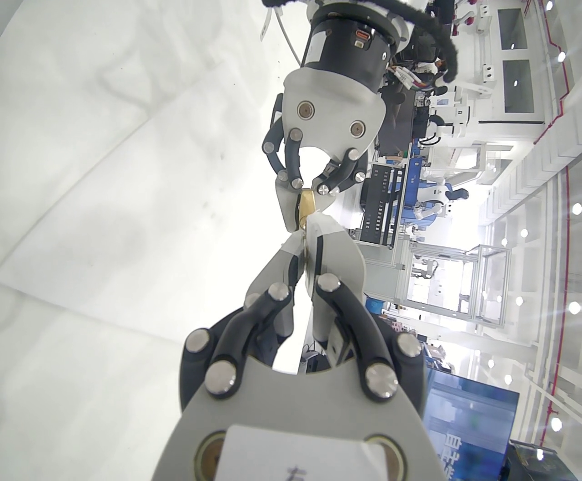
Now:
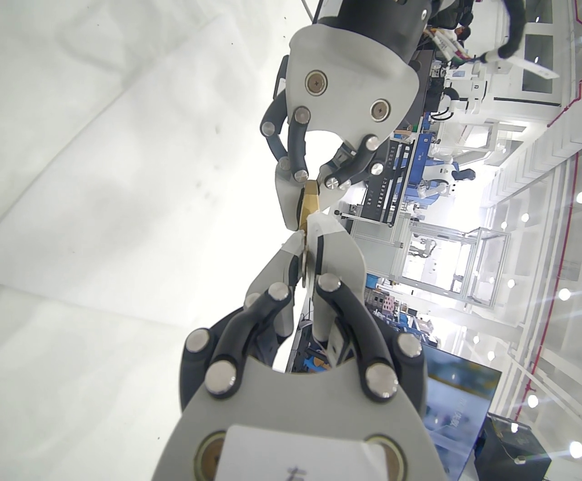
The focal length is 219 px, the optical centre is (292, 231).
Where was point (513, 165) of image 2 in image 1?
[505, 183]
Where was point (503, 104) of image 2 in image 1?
[488, 126]
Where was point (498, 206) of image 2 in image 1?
[495, 223]
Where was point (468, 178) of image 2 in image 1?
[461, 197]
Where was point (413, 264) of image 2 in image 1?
[418, 287]
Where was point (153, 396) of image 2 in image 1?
[159, 419]
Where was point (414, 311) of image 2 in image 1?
[424, 337]
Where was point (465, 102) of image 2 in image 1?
[451, 127]
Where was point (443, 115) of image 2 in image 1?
[431, 140]
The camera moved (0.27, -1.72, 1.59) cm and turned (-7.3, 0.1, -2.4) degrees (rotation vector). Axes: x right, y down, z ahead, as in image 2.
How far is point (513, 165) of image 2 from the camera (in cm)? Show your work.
Match in image 1: (505, 183)
Lens distortion: too large to triangulate
Depth by eye ≈ 558.4 cm
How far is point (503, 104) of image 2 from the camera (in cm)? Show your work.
Match in image 1: (488, 126)
Lens distortion: too large to triangulate
Depth by eye ≈ 506.9 cm
